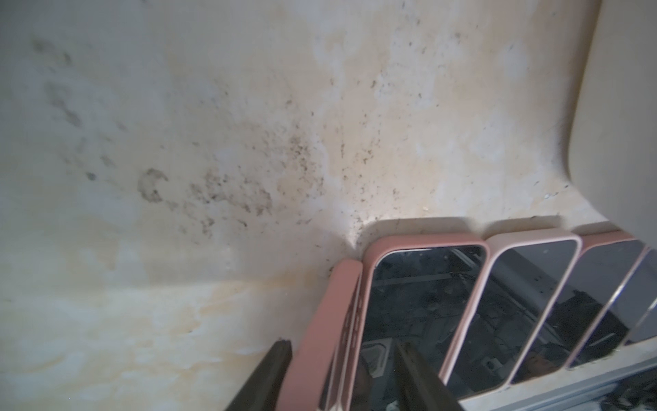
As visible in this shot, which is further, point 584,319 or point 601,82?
point 584,319

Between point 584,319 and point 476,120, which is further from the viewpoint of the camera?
point 584,319

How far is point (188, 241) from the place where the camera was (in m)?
0.09

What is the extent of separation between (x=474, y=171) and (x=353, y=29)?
0.271 feet

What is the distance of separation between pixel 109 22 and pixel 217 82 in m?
0.03

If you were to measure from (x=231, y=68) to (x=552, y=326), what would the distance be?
268mm

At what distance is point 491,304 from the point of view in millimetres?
150

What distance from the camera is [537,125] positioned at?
114 mm

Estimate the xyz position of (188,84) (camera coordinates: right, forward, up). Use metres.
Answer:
(-0.047, 0.074, 0.040)

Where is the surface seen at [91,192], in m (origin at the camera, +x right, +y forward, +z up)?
(-0.084, 0.079, 0.008)

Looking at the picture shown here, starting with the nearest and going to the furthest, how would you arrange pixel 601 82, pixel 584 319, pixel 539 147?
pixel 601 82, pixel 539 147, pixel 584 319

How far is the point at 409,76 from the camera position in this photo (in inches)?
3.52

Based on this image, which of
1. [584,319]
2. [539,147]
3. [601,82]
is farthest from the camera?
[584,319]

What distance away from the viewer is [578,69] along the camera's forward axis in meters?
0.11

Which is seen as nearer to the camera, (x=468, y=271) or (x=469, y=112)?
(x=469, y=112)

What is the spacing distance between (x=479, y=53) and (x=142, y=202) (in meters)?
0.14

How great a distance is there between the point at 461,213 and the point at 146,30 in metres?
0.14

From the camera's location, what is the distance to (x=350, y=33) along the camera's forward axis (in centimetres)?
7.9

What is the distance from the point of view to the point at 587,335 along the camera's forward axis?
0.21 m

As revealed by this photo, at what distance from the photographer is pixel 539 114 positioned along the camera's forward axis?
11.1cm

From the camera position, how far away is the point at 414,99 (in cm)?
9.3

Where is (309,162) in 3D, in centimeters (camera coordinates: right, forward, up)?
(-1.1, 9.3, 2.1)

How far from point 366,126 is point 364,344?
112 millimetres
